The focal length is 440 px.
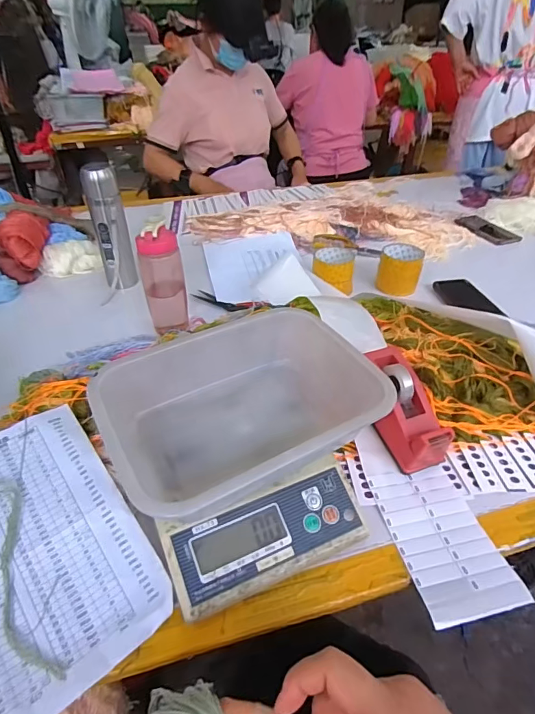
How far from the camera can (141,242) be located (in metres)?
0.668

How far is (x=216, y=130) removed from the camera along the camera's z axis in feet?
4.577

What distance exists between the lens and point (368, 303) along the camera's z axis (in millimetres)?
724

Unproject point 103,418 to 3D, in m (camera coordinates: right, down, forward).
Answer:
(-0.156, 0.058, 0.417)

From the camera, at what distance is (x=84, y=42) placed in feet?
7.082

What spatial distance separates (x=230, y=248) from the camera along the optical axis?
1.036 m

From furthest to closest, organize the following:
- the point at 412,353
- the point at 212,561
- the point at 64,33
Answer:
the point at 64,33, the point at 412,353, the point at 212,561

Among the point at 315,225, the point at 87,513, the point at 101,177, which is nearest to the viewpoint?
the point at 87,513

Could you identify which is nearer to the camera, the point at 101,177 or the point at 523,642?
the point at 101,177

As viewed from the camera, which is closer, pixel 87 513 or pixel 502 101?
pixel 87 513

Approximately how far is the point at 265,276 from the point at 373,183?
0.812 metres

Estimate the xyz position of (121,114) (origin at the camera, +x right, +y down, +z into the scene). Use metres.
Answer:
(-0.680, -1.123, 2.044)

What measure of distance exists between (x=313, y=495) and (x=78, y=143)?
209.4 cm

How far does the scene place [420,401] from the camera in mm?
546

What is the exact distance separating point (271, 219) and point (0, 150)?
1610 mm

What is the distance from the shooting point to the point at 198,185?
4.694 feet

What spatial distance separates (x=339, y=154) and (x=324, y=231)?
44.44 inches

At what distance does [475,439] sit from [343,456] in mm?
180

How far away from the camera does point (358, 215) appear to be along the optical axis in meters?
1.118

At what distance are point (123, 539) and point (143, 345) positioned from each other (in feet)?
1.046

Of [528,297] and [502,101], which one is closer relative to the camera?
[528,297]

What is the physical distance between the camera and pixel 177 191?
1419 millimetres

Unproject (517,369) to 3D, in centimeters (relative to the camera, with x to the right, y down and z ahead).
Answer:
(35.3, 1.7, 62.1)
